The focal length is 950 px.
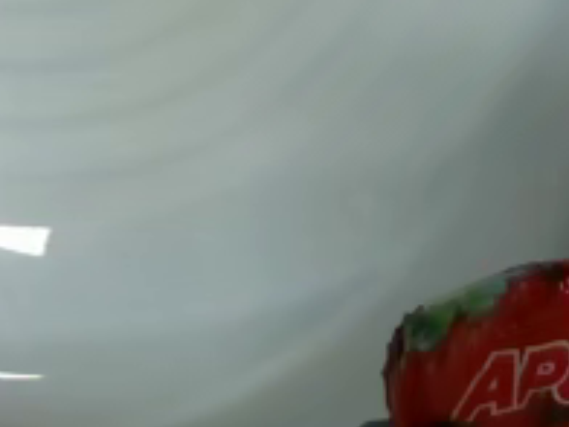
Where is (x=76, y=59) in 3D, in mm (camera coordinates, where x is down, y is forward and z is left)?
(-19, 122, 25)

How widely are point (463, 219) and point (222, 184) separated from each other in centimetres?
3.1

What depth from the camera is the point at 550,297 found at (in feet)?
0.30

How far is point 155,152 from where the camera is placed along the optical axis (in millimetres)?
124

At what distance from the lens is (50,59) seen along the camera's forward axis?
0.12 metres

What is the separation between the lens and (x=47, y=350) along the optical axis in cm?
12.4

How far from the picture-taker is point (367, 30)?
0.12 metres

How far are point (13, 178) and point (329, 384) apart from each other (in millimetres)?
48

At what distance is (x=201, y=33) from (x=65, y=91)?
0.73 inches

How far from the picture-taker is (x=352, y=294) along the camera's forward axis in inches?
4.88

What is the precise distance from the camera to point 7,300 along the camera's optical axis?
0.414 feet

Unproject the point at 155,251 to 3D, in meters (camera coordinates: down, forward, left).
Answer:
(0.005, 0.126, 0.016)

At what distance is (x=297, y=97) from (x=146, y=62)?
0.02 metres

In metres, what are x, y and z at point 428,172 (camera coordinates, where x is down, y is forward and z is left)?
(-0.005, 0.120, -0.019)

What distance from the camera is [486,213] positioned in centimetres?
11.7

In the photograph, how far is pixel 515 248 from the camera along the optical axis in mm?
114
